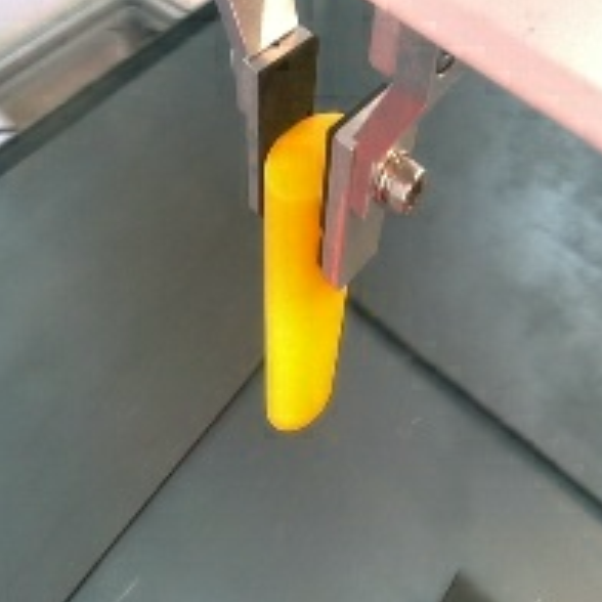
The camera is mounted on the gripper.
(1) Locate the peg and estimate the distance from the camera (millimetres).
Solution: (299, 281), 156 millimeters
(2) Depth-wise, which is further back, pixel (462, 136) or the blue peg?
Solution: No blue peg in view, so I can't say.
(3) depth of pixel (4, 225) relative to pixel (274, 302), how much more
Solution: From the viewpoint, pixel (4, 225) is farther than pixel (274, 302) by approximately 150 millimeters.
